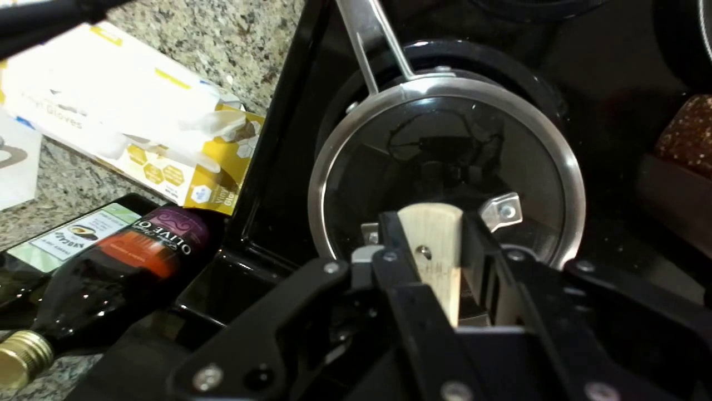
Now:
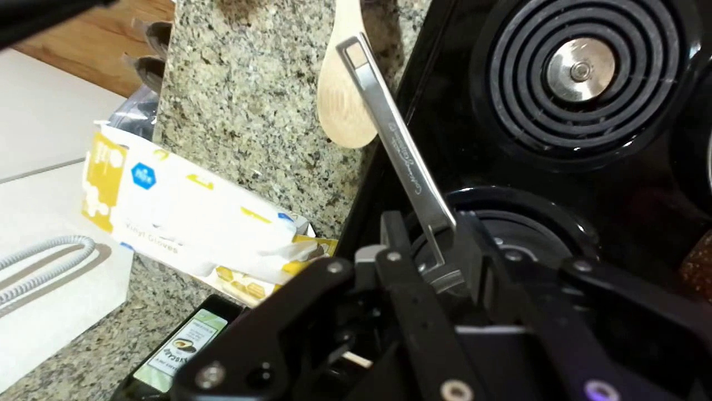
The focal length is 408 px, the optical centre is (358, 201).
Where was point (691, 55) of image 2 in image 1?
out of view
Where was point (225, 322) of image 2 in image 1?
[138, 217]
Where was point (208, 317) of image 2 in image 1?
[121, 211]
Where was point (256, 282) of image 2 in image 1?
[173, 165]
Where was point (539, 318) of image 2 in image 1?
on the gripper
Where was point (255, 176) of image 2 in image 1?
[178, 43]
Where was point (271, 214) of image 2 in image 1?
[192, 80]
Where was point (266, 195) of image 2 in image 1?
[192, 68]
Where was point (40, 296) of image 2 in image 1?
out of view
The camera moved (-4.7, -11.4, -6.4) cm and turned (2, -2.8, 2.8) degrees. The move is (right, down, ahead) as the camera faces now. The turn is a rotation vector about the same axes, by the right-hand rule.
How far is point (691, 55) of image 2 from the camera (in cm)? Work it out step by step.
In image 1: out of view, so can't triangulate
Depth ≈ 33.9 cm
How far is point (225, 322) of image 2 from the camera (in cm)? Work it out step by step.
In image 1: (138, 217)
Lens distortion: small
Corrected for the turn = (138, 217) rotated by (-2, 2.8, -2.8) degrees = (164, 241)
Shift in y = 241 - 322 = -81 px
Pixels from centre = 241 - 201 = 40 px
Depth = (focal length * move down - pixels from centre * move ahead) / shift = (408 * (-11.4) - 40 * (-6.4)) / (-81) = (-4651.2 - (-256)) / (-81) = -4395.2 / (-81) = 54.3 cm
